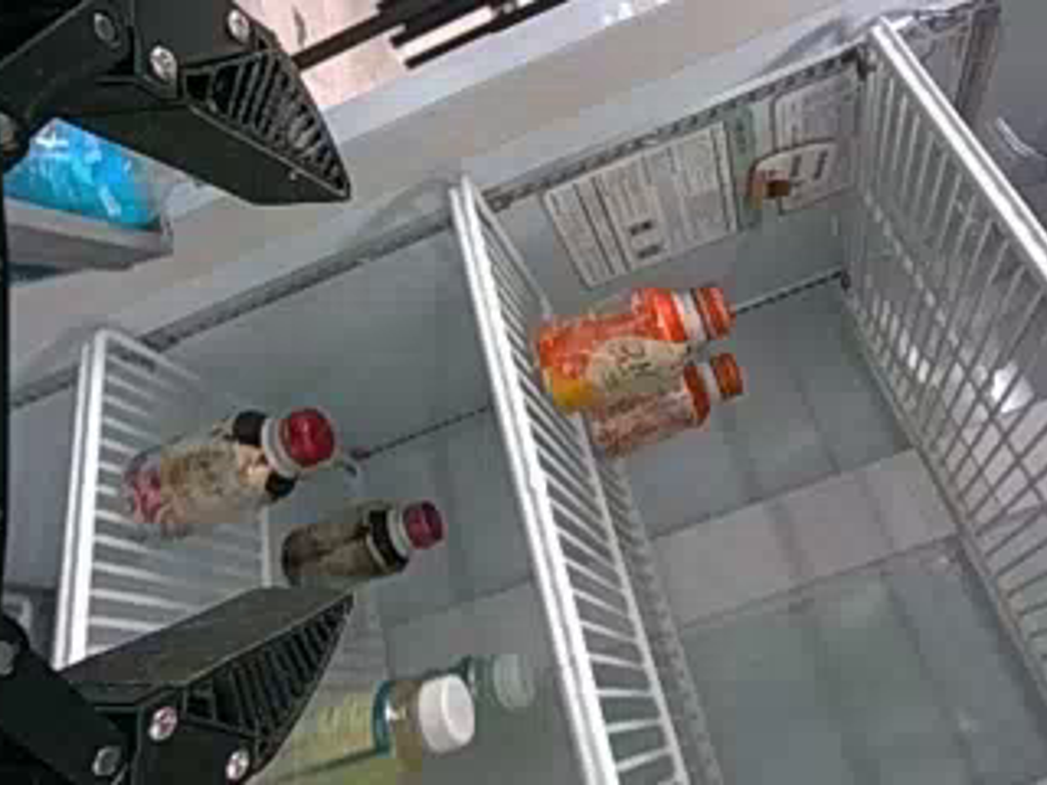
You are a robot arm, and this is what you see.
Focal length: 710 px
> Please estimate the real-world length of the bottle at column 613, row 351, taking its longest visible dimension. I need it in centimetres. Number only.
12.5
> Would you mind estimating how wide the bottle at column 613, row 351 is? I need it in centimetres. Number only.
6.4
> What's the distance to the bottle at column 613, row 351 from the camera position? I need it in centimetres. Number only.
45.4
